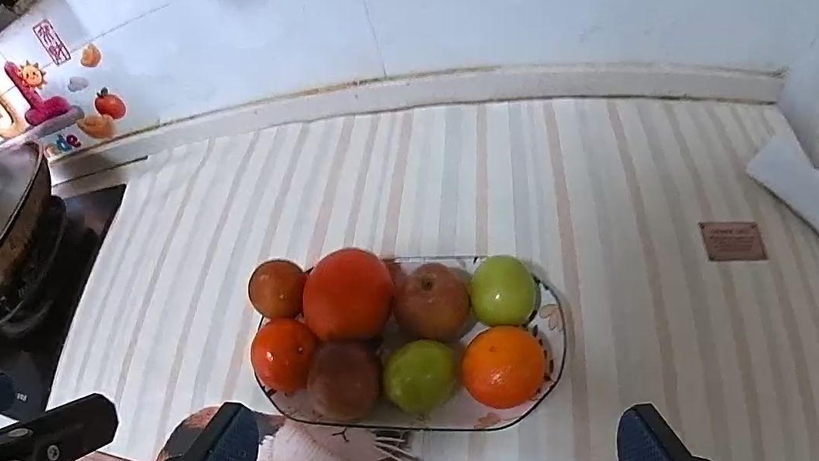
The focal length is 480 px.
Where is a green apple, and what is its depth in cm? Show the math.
Position in the image: (501, 290)
Opposite edges: (470, 290), (536, 290)
Size in pixels = 536 - 470 = 66 px
Actual size ~ 5.3 cm
Distance from the camera = focal length * actual size / size in pixels = 480 * 5.3 / 66 = 38.5 cm
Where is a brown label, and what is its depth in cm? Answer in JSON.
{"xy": [727, 242], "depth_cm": 42.2}
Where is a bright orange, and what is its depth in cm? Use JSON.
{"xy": [283, 345], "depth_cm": 37.5}
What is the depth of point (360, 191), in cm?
53.1
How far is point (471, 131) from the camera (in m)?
0.553
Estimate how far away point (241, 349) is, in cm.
44.8
